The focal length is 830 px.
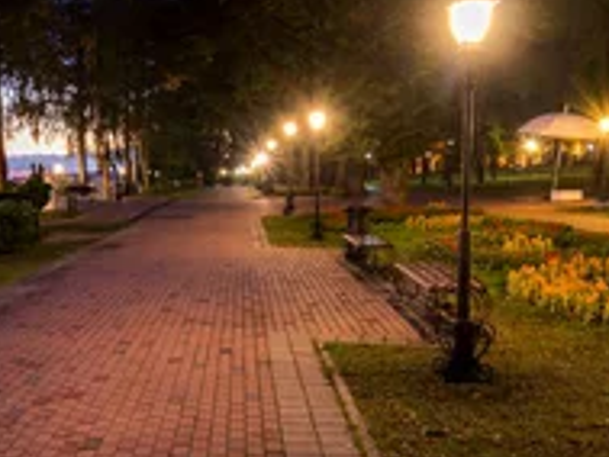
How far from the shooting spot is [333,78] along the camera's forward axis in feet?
92.7

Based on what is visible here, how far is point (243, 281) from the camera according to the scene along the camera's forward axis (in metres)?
13.8

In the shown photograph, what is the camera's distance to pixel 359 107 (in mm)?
27472

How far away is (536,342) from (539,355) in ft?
1.95

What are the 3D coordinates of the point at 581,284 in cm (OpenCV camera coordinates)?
(329, 71, 1099)

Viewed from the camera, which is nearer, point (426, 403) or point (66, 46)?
point (426, 403)

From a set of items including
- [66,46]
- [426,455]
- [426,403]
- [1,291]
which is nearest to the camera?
[426,455]

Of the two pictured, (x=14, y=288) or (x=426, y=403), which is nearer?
(x=426, y=403)

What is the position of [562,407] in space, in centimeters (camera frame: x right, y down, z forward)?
(193, 140, 689)

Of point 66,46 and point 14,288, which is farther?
point 66,46

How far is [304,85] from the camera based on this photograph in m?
30.9

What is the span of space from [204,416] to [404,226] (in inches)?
599

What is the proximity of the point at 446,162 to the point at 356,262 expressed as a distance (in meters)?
42.7

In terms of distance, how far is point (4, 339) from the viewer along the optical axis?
8.92 meters

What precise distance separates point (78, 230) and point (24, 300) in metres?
13.8

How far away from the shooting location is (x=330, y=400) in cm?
686

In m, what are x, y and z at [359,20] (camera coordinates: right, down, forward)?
(1.47, -6.37, 26.34)

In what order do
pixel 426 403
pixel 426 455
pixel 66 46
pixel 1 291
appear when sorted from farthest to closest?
pixel 66 46 → pixel 1 291 → pixel 426 403 → pixel 426 455

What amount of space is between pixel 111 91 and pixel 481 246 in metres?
27.2

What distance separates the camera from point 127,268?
1535 centimetres

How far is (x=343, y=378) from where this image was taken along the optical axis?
25.0 ft

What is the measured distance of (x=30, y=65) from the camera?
1021 inches

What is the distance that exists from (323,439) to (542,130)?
89.5 ft
